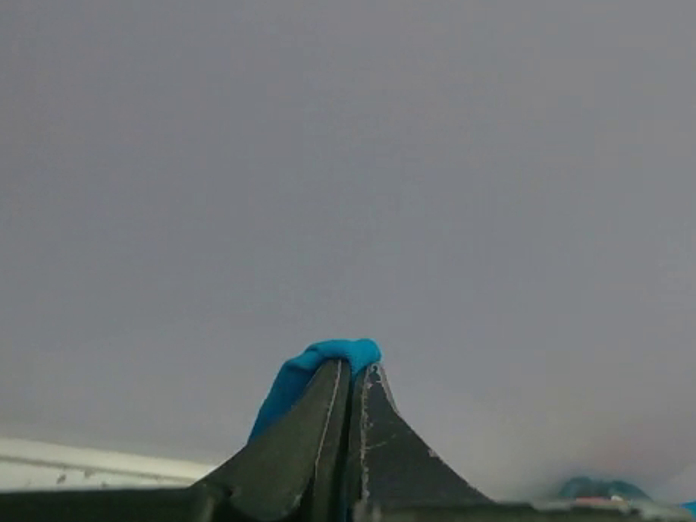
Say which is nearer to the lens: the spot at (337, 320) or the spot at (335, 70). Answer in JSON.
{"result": "spot at (335, 70)"}
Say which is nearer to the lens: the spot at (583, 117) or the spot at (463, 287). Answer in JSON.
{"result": "spot at (583, 117)"}
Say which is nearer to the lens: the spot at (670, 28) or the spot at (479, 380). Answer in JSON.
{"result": "spot at (670, 28)"}
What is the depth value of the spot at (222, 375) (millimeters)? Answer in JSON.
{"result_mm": 608}
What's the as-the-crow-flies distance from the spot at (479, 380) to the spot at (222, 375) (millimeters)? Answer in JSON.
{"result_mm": 293}
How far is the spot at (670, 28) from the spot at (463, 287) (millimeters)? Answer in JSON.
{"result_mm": 278}
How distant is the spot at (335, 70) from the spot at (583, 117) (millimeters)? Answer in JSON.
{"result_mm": 204}
